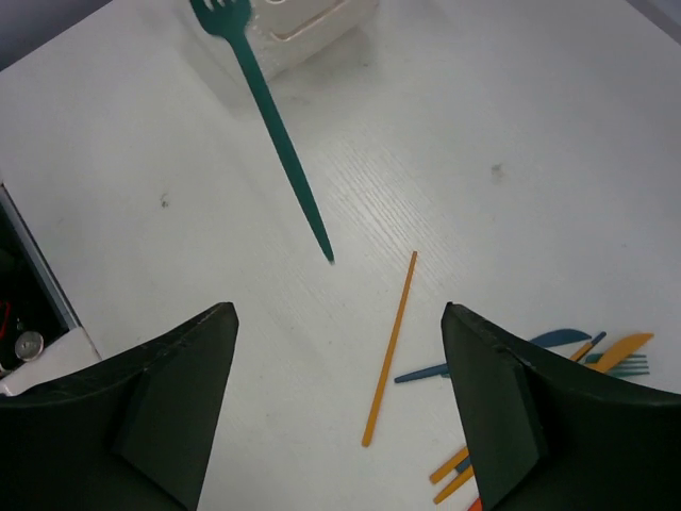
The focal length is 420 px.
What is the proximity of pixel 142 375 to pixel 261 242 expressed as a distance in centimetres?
35.5

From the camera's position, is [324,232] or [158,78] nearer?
[324,232]

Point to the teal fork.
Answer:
(279, 132)

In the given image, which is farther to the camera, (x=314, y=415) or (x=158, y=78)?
(x=158, y=78)

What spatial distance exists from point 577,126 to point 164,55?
479 millimetres

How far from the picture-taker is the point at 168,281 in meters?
0.43

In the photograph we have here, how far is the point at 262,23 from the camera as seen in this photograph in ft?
1.24

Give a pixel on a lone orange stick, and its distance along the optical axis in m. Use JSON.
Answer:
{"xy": [389, 351], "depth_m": 0.395}

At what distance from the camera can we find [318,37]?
427 millimetres

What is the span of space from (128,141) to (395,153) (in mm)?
304

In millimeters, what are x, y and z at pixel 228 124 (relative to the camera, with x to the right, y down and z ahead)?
(-123, -146, 472)

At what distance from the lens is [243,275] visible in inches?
16.78

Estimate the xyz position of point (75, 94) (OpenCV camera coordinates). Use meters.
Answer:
(-0.315, -0.192, 0.499)

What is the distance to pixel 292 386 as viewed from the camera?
0.40m

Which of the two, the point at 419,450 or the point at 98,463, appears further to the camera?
the point at 419,450

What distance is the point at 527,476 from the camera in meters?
0.08

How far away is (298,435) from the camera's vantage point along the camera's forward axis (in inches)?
15.10

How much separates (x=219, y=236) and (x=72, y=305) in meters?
0.17

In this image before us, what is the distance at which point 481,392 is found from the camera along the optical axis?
4.30 inches
